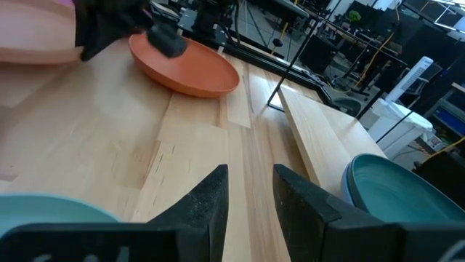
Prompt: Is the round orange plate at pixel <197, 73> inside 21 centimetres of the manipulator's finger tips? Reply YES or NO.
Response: NO

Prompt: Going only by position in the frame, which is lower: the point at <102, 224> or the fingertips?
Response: The point at <102, 224>

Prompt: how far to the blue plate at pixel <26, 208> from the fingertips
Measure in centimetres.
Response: Approximately 16.2 centimetres

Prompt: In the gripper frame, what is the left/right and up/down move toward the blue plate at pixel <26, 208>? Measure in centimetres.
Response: 15.1 centimetres to the left, 4.9 centimetres down

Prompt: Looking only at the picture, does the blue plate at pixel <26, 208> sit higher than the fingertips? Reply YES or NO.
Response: NO

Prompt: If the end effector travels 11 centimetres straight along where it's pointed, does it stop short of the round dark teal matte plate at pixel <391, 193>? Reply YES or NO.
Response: YES

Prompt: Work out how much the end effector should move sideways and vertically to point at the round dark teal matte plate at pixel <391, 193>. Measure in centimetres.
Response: 19.4 centimetres to the right, 12.2 centimetres down

